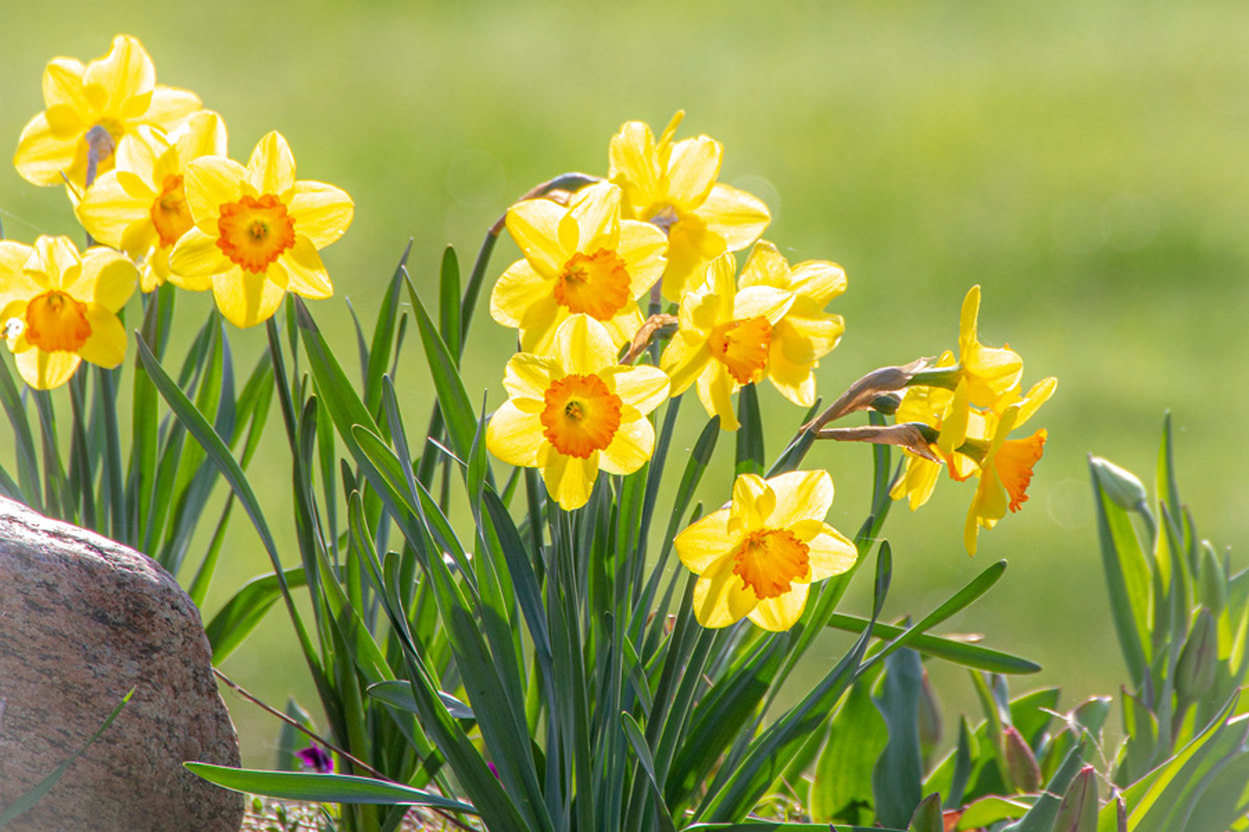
the unopened bud located at 1198,659 z-depth: 840 mm.
the point at 45,329 depth estimate: 753 mm.
straight-line distance the unopened bud located at 1198,659 to the point at 165,714: 494 mm.
